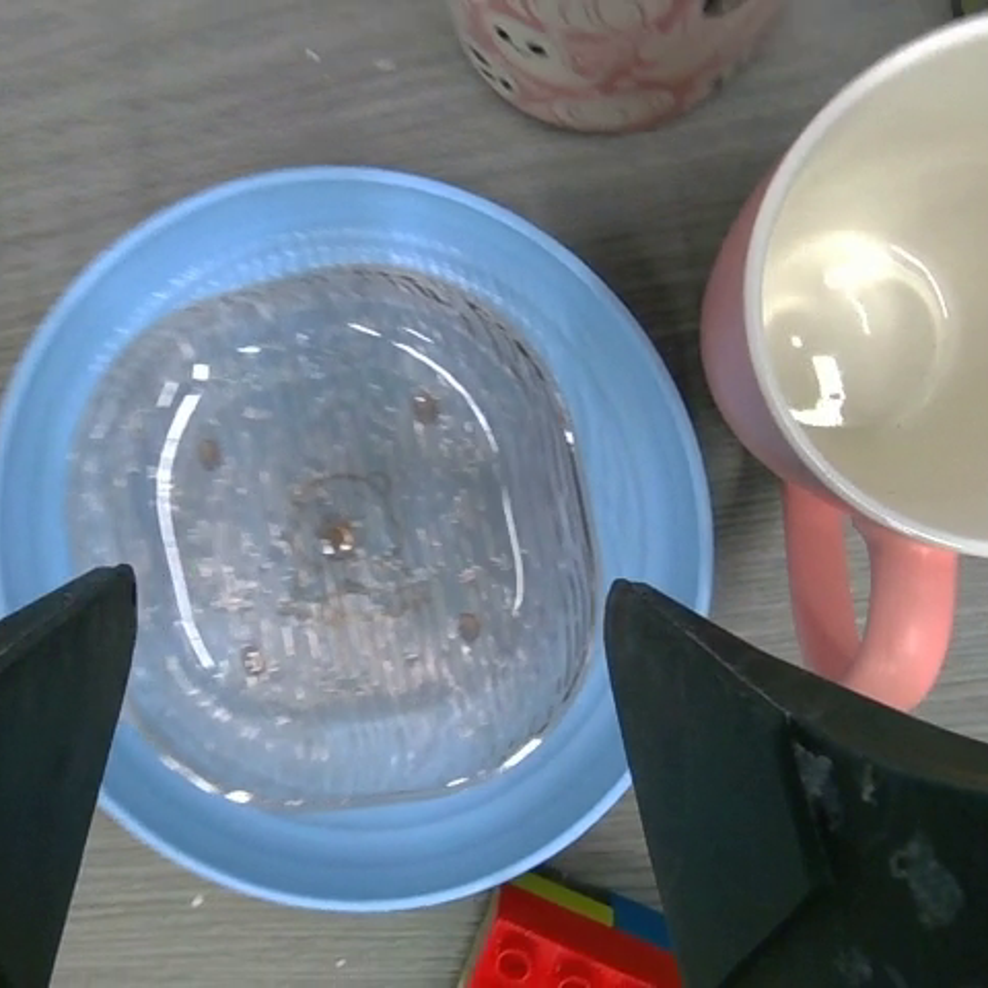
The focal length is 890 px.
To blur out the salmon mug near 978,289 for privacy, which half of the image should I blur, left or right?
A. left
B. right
B

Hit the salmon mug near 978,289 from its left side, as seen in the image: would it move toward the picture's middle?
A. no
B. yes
A

